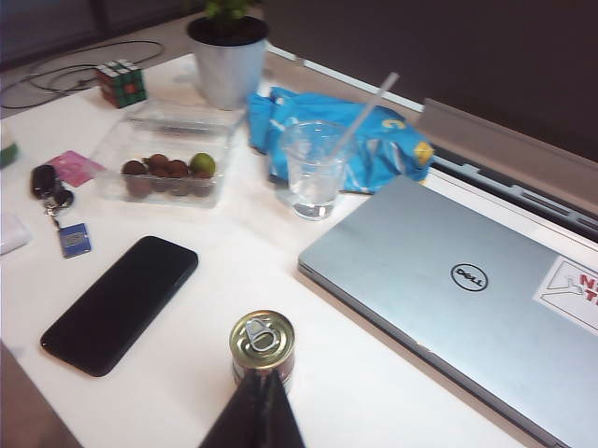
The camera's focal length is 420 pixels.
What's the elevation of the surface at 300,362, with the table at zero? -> 0.000 metres
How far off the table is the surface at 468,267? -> 0.022 metres
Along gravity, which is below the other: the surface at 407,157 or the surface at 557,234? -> the surface at 557,234
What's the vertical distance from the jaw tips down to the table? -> 0.292 metres
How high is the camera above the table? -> 0.385 metres
